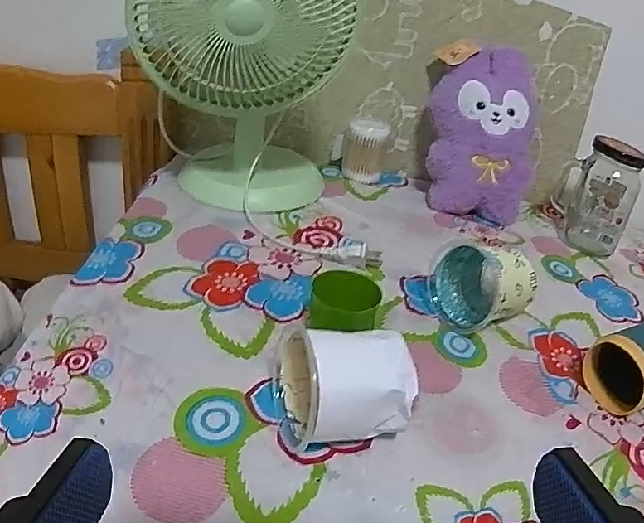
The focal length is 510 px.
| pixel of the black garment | not found |
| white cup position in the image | (347, 392) |
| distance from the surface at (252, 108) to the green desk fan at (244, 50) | 7.2 cm |
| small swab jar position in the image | (368, 150) |
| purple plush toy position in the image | (484, 133) |
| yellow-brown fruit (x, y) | can't see any yellow-brown fruit |
